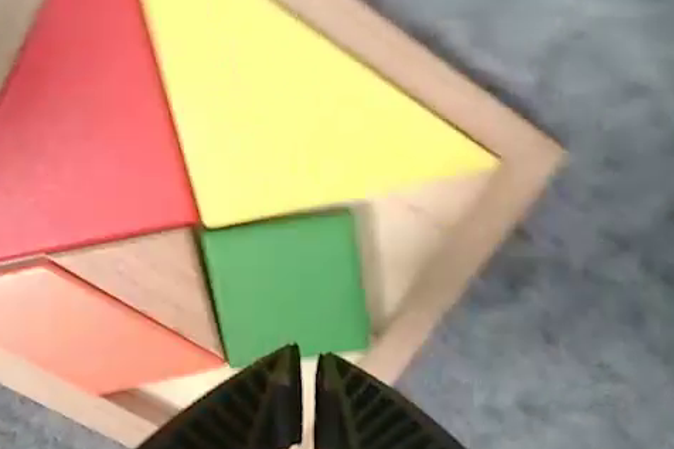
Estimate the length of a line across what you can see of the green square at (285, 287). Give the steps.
Physical span ≈ 3.7 cm
Endpoints: (211, 297), (361, 277)
Span in pixels = √((361 − 211)² + (297 − 277)²) = 151 px
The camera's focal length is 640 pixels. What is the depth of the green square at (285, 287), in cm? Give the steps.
Distance from the camera = focal length × physical span / span in pixels = 640 × 3.7 / 151 = 15.7 cm
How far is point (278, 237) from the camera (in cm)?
15.1
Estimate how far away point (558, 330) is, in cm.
17.2
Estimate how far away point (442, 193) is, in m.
0.156
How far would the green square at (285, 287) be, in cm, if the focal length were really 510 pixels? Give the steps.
Distance from the camera = focal length × physical span / span in pixels = 510 × 3.7 / 151 = 12.5 cm
